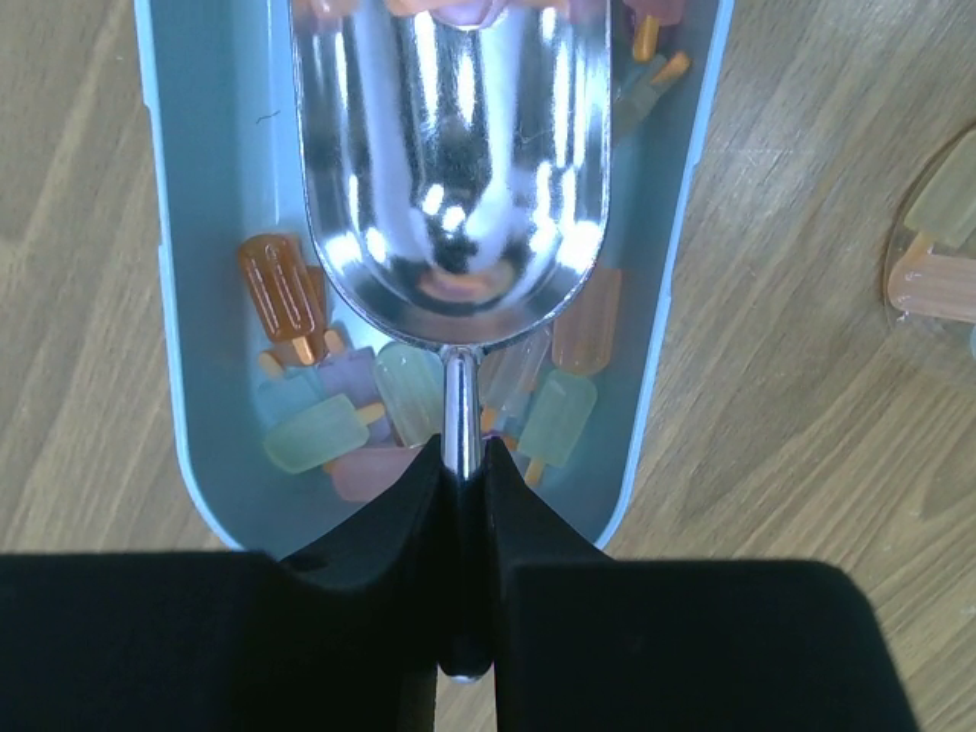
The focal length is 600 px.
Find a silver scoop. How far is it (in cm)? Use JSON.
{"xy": [455, 145], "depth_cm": 12.8}
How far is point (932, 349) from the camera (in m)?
0.167
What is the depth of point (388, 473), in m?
0.168
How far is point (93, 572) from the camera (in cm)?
3.4
